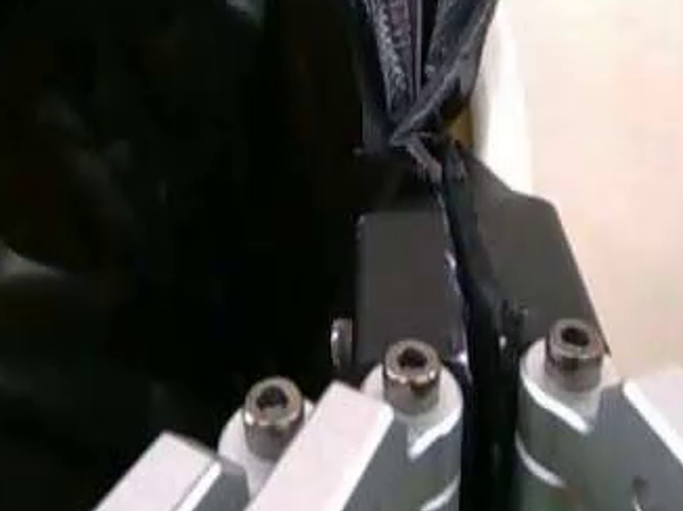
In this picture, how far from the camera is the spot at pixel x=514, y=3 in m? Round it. 0.37
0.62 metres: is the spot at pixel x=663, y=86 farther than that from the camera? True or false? false
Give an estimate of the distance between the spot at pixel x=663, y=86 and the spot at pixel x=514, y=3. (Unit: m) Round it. 0.09
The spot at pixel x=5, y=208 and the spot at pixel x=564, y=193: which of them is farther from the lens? spot at pixel x=564, y=193
